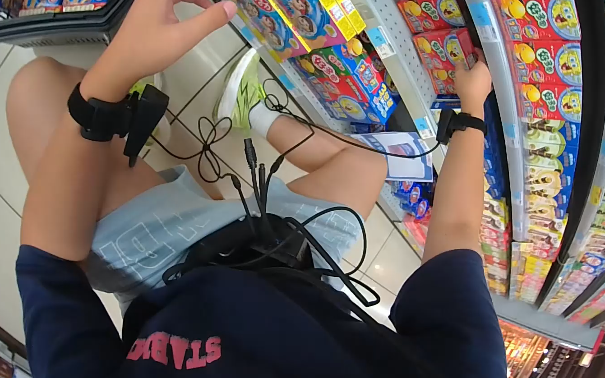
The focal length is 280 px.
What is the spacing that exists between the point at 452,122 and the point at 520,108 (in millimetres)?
174

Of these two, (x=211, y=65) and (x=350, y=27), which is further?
(x=211, y=65)

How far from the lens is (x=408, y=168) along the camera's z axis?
0.859 meters

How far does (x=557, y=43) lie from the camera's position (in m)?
0.256

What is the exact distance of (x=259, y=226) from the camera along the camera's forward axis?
0.370m

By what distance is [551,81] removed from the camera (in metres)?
0.319

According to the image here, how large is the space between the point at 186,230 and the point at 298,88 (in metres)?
0.622

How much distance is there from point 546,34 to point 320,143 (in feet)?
1.817

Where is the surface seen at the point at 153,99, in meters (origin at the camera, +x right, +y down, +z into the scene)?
(-0.142, -0.079, 0.223)

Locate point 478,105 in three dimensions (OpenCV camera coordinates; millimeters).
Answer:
(322, -146, 415)

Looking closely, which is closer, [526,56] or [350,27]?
[526,56]

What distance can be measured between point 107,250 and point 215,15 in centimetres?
28.5

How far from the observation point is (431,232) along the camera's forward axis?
15.66 inches

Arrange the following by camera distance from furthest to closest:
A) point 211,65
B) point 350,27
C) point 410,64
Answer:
point 211,65 > point 410,64 > point 350,27

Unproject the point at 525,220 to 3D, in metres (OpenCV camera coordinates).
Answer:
(0.765, 0.138, 0.729)

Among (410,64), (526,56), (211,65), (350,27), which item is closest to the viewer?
(526,56)

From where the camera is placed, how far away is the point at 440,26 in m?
0.493

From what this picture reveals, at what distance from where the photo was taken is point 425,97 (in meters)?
0.642

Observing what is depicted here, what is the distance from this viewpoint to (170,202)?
1.155 feet

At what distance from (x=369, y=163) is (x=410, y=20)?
1.214 ft

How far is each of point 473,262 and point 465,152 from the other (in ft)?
0.628

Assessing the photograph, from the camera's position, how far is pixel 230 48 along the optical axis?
0.786 meters
